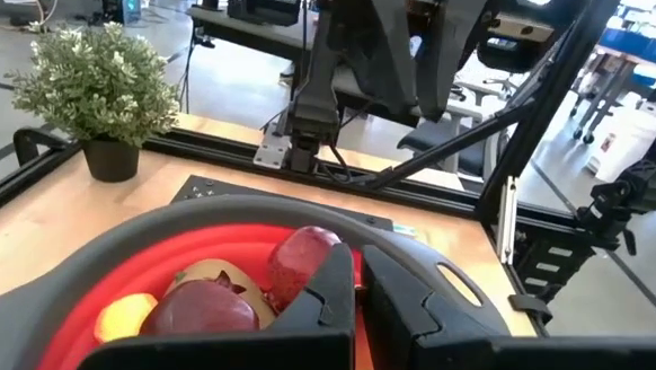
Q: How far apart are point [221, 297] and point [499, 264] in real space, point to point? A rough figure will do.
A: 56 cm
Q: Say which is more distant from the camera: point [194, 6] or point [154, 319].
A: Point [194, 6]
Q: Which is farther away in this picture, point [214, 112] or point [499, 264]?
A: Point [214, 112]
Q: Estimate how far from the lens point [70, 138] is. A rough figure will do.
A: 57 cm
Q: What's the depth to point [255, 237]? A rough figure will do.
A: 23 cm
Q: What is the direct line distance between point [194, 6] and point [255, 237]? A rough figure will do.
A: 108 cm
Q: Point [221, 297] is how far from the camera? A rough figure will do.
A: 14 cm
